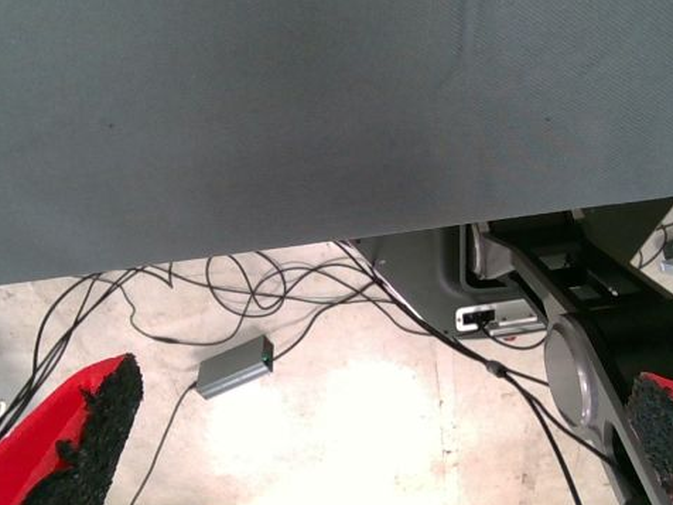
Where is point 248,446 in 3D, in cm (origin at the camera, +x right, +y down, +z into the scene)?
(-27.3, 59.8, 169.2)

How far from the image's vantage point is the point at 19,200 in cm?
20.5

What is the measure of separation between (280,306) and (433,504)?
106.4cm

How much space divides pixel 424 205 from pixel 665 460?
14.2 centimetres

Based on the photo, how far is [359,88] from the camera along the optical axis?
191 millimetres

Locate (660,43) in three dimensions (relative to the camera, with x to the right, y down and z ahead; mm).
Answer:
(112, -72, 189)

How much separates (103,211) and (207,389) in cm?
127.6

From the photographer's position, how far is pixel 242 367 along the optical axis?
138.6 cm

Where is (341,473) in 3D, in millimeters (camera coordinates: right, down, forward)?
(16, 723, 1797)

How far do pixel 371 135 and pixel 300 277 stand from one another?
1.132 metres

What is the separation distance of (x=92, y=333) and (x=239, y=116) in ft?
4.477

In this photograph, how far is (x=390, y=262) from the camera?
927 millimetres

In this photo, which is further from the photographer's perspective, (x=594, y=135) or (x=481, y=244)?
(x=481, y=244)

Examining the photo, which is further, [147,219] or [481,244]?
[481,244]

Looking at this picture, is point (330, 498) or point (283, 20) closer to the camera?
point (283, 20)

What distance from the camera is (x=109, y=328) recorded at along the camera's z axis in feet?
4.563

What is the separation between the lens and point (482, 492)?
1918mm

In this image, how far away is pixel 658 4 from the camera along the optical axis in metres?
0.181

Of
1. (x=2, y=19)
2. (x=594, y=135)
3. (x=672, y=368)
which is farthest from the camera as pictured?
(x=672, y=368)

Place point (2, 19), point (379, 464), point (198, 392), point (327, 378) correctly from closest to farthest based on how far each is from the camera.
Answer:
point (2, 19) < point (198, 392) < point (327, 378) < point (379, 464)

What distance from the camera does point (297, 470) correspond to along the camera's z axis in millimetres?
1774

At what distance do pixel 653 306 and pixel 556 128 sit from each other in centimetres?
40.8

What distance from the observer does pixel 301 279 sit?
1327 mm
